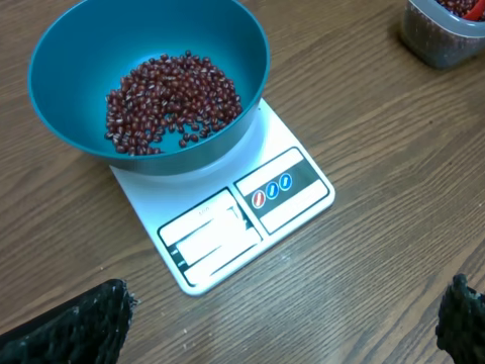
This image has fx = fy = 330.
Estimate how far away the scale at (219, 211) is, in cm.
28.3
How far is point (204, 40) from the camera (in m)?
0.31
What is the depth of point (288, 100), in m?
0.35
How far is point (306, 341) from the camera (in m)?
0.25
